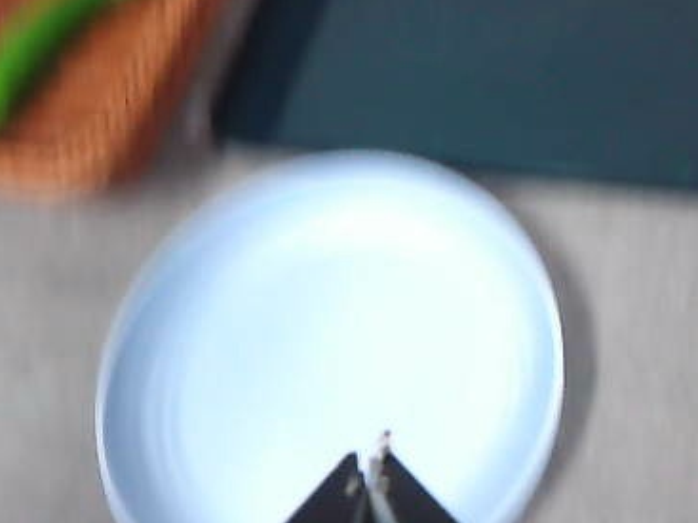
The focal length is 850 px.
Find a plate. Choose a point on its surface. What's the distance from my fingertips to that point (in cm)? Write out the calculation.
Where the fingertips would meet: pixel (375, 515), depth ≈ 12.3 cm
Plate: pixel (242, 428), depth ≈ 37.4 cm
Forward = object depth - fingertip depth = 37.4 - 12.3 = 25.1 cm
Right of the fingertips ≈ -5.6 cm
Down from the fingertips ≈ 2.3 cm
Total distance = sqrt(forward^2 + right^2 + down^2) = sqrt(25.1^2 + (-5.6)^2 + 2.3^2) = 25.8 cm
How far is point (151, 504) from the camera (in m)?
0.367
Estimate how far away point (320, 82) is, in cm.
43.6
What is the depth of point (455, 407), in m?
0.349
